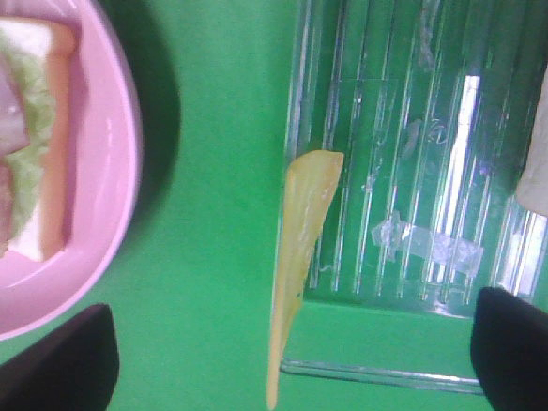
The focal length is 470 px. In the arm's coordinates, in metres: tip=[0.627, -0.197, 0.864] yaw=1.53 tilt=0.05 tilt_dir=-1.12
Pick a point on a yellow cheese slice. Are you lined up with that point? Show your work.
Yellow cheese slice: pixel (298, 234)
Spot straight below the gripper: (289, 233)
Gap right in the picture: about 0.004 m
Gap up in the picture: about -0.005 m
Picture right, in the arm's axes = (cos(yaw), sin(yaw)) = (cos(1.53), sin(1.53)) = (0.041, 0.999)
Picture up, in the arm's axes = (-sin(yaw), cos(yaw)) = (-0.999, 0.041)
Move = gap right * picture right + gap up * picture up = 0.004 * (0.041, 0.999) + (-0.005) * (-0.999, 0.041) = (0.005, 0.004) m
Goal = tip + move = (0.627, -0.197) + (0.005, 0.004) = (0.632, -0.193) m
Length of the move = sqrt(0.005^2 + 0.004^2) = 0.006 m
Lined up (within 0.02 m)? 0.006 < 0.02, so yes
